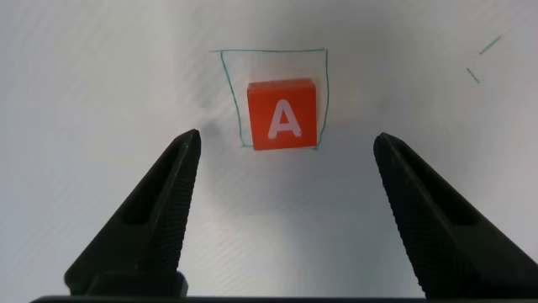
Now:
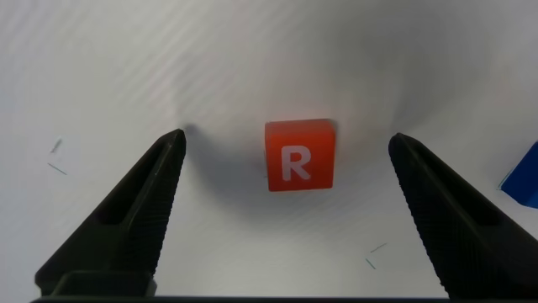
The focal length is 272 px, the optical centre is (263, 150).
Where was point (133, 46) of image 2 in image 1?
out of view
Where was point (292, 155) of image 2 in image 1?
moved
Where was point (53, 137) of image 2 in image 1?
[496, 33]
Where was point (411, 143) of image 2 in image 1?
on the gripper
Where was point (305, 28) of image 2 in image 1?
out of view
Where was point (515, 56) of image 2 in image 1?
out of view
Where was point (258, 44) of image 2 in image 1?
out of view
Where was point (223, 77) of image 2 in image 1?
out of view
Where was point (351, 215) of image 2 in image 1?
out of view
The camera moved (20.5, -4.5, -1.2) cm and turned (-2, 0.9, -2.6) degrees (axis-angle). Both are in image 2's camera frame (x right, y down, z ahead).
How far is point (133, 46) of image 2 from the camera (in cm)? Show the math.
Same point in image 1: out of view, so can't triangulate
Depth by eye ≈ 11.1 cm
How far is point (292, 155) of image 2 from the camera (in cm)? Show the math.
Same point in image 1: it moved, so can't triangulate
Depth by eye ≈ 11.4 cm
